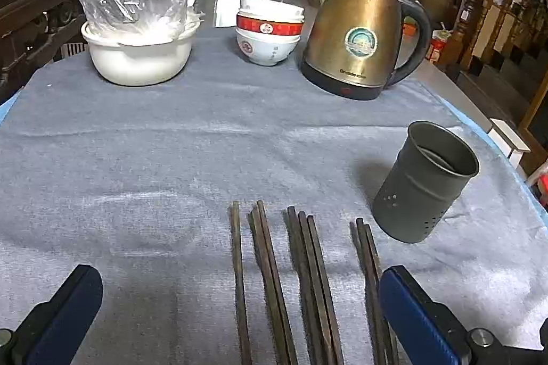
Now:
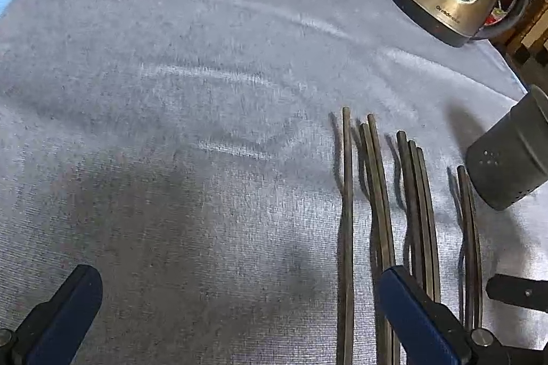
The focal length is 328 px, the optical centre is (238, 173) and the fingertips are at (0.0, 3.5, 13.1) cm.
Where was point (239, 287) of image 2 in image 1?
[160, 348]
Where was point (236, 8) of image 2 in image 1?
[152, 132]
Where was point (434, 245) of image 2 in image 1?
[327, 294]
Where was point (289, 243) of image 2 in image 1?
[195, 313]
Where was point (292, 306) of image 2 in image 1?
[202, 358]
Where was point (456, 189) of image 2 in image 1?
[357, 239]
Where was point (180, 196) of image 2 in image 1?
[114, 291]
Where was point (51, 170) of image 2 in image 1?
[29, 283]
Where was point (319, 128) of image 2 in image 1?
[218, 222]
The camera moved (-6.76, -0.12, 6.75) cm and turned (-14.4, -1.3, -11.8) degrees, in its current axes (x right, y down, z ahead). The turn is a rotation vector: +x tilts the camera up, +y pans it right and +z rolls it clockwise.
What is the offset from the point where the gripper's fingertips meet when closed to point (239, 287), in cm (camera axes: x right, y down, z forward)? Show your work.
Match in image 1: (160, 348)
Lens distortion: too large to triangulate
Estimated depth ≈ 15.4 cm
Right of the camera ≈ 0.1 cm
Down from the camera ≈ 5.6 cm
Offset = (right, down, depth) - fingertips = (0.1, 5.6, 15.4) - (0.0, 3.5, 13.1) = (0.1, 2.1, 2.3) cm
Between the fingers? no
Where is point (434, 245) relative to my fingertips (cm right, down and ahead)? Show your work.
Match in image 1: (327, 294)
Lens distortion: too large to triangulate
Estimated depth ≈ 18.4 cm
Right of the camera ≈ 12.9 cm
Down from the camera ≈ 4.7 cm
Offset = (right, down, depth) - fingertips = (12.9, 4.7, 18.4) - (0.0, 3.5, 13.1) = (12.9, 1.2, 5.3) cm
Between the fingers? no
